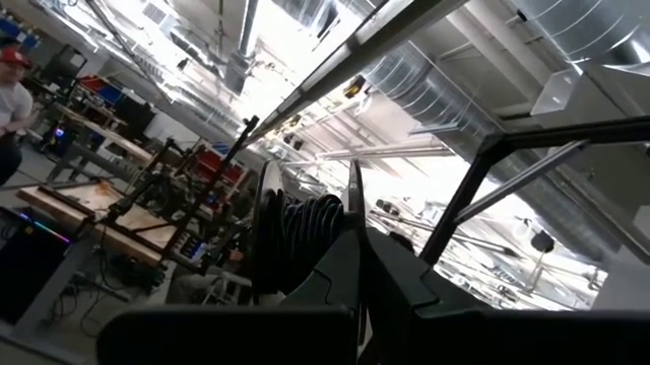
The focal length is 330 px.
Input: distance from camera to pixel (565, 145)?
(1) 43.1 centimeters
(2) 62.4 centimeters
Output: (2)
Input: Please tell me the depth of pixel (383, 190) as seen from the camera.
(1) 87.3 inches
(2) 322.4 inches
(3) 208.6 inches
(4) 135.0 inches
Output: (3)
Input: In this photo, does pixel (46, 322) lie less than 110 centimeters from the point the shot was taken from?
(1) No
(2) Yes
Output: (1)
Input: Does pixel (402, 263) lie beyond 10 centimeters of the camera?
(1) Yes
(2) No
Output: (2)
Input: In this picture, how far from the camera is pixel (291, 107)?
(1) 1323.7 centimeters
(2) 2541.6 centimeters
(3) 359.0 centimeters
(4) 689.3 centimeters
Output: (3)
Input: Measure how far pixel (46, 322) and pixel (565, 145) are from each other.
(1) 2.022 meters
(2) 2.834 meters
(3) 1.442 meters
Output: (2)
